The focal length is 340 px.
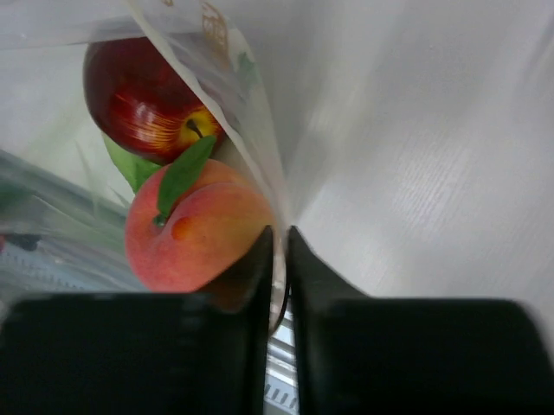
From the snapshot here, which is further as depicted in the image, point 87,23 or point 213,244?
point 87,23

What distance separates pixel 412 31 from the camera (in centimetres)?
26.1

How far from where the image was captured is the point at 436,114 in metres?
0.274

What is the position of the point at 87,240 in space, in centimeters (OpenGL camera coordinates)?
(-22.9, -3.7, -39.8)

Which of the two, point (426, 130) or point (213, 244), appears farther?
point (426, 130)

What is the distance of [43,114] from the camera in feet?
1.194

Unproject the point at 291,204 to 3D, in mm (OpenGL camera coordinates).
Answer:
(10, 5, -324)

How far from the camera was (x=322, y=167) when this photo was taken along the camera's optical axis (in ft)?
1.010

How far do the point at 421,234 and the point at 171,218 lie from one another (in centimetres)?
23.0

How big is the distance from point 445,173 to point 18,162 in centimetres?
45.7

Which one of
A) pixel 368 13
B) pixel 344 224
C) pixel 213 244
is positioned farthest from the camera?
pixel 344 224

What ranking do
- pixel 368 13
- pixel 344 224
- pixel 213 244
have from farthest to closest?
1. pixel 344 224
2. pixel 368 13
3. pixel 213 244

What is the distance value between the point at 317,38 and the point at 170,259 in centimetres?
21.9

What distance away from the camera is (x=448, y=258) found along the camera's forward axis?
1.003 feet

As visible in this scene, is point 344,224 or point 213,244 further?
point 344,224

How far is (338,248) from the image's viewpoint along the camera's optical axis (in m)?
0.328

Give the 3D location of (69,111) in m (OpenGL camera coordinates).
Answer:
(-0.224, 0.105, -0.355)

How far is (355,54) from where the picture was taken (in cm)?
27.4

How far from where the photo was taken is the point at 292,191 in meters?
0.320

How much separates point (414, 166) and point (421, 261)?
0.090 metres

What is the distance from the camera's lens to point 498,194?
281 mm

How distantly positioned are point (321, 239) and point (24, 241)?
373 mm

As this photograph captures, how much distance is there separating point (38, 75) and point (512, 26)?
1.435 ft
